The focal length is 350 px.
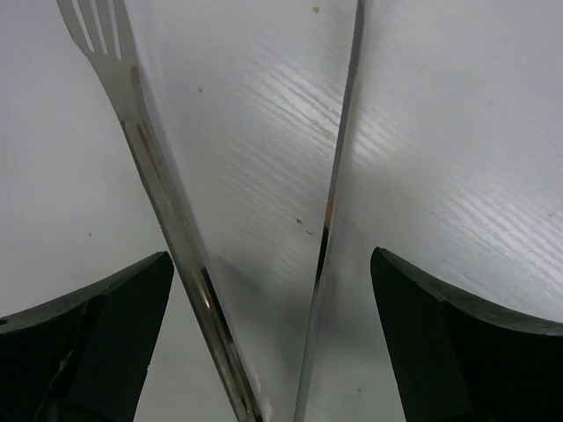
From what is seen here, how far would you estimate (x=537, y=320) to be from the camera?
0.076 meters

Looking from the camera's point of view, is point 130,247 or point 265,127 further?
point 130,247

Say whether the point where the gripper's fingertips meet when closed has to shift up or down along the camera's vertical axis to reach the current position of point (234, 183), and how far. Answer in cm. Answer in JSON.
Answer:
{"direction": "up", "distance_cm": 3.4}

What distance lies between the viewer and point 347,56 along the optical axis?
0.513ft

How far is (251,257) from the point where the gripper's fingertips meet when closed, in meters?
0.029

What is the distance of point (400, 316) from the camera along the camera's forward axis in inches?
4.47

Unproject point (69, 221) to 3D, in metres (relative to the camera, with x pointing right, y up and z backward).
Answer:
(-0.124, -0.004, -0.200)

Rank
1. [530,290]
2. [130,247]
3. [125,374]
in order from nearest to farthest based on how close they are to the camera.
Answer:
[125,374], [530,290], [130,247]

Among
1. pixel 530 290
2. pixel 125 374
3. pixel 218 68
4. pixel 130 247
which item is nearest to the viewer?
pixel 125 374

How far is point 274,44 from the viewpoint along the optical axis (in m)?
0.163

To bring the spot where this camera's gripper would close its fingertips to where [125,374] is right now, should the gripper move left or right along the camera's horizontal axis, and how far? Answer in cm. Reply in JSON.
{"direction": "left", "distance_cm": 4.3}

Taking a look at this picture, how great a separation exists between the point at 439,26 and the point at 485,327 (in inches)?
5.19

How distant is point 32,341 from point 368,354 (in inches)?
5.56

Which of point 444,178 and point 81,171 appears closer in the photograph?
point 444,178

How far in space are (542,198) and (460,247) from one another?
0.038 metres

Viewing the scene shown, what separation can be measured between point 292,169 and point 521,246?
10.6 cm

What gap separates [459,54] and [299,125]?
0.074m

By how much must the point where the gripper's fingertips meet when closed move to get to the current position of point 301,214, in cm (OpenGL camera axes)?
(1.4, 1.9, -1.9)

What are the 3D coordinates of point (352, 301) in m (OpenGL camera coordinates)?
(0.033, -0.042, -0.167)

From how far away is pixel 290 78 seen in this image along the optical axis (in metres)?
0.163

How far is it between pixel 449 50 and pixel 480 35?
0.043 feet

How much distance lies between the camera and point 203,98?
17.4 cm

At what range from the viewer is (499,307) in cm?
8.6

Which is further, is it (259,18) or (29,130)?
(29,130)

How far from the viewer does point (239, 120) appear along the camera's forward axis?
0.171 meters

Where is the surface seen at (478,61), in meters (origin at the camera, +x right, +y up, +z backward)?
(0.082, 0.064, -0.145)

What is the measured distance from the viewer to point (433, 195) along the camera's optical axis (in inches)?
6.05
